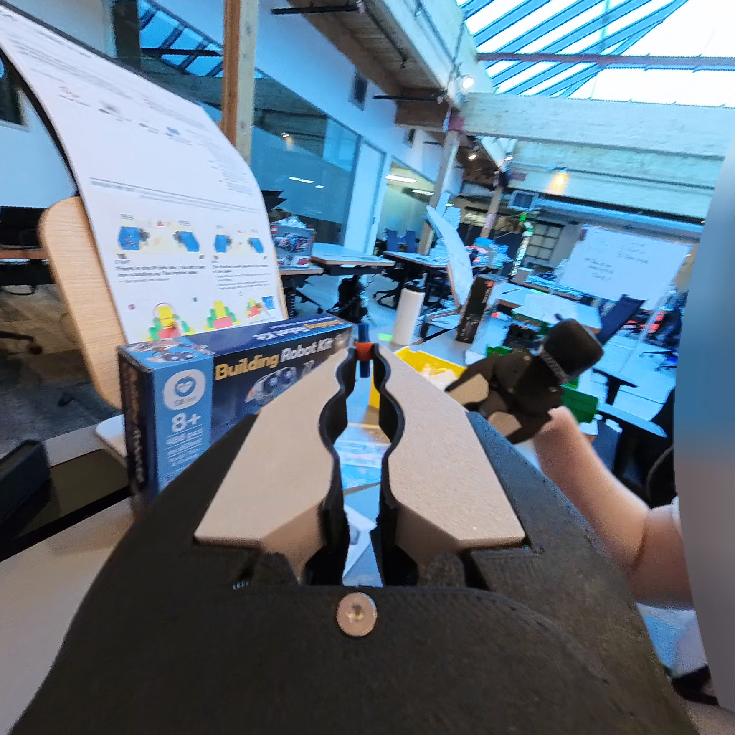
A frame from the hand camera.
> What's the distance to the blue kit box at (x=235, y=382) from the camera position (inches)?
It's 15.3 inches away.
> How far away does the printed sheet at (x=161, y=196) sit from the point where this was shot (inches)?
The printed sheet at (x=161, y=196) sits about 16.6 inches away.
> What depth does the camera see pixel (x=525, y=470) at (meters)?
The depth is 0.077 meters.
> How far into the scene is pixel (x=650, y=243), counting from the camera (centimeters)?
About 318.2 centimeters from the camera.
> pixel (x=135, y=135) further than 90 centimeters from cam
Nope
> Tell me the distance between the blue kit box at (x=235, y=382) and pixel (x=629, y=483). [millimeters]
It's about 1410 millimeters.
